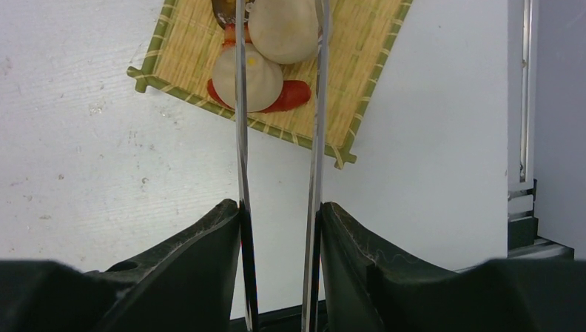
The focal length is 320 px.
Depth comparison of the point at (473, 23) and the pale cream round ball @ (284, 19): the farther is the point at (473, 23).
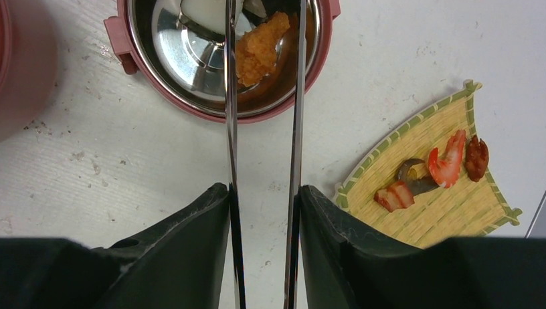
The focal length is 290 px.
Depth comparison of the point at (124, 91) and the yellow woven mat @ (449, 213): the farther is the yellow woven mat @ (449, 213).
